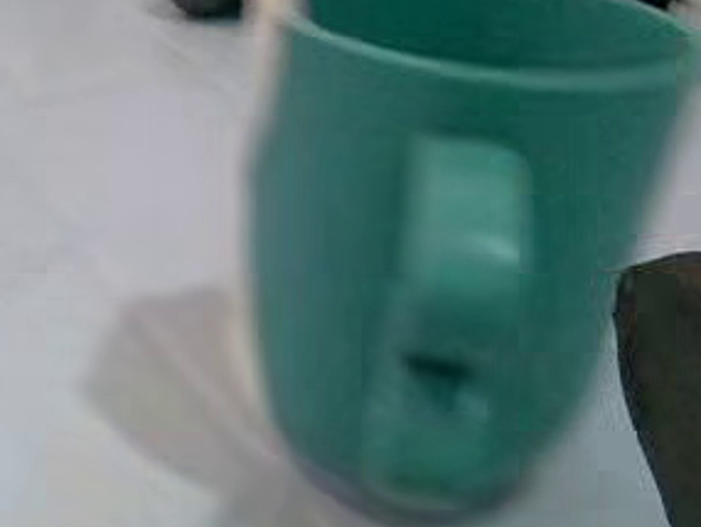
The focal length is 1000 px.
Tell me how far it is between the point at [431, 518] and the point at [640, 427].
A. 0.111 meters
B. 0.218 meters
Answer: A
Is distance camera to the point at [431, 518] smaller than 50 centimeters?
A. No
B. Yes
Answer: B
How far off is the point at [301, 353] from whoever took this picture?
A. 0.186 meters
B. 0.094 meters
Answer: A
